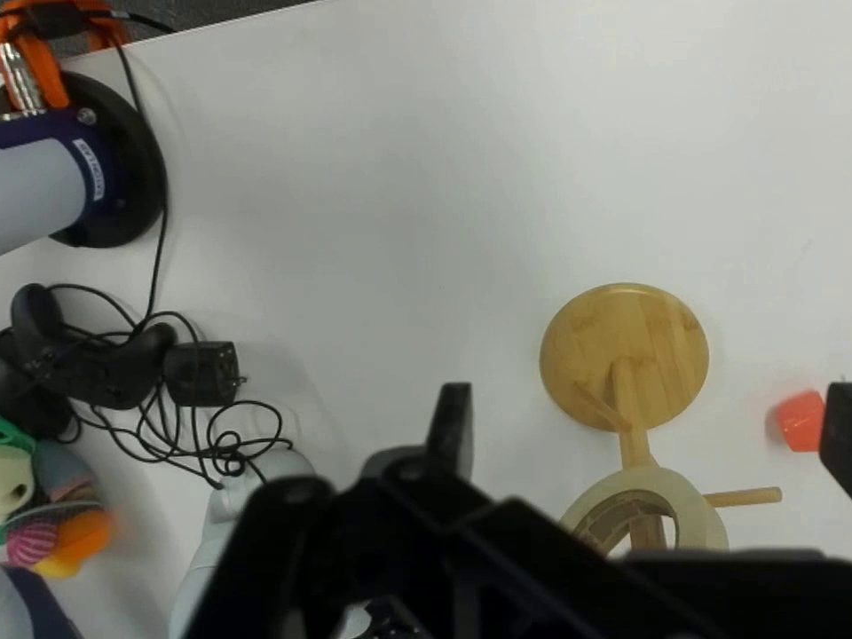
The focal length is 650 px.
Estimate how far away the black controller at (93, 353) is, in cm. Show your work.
Actual size ≈ 14.2 cm
Edges: (11, 327), (159, 374)
Size in the image = √((159 − 11)² + (374 − 327)²) = 155 px
Distance = focal length × actual size ÷ size in the image = 650 × 14.2 ÷ 155 = 59.5 cm
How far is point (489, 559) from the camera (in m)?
0.087
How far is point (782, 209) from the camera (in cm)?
56.4
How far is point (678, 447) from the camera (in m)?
0.673
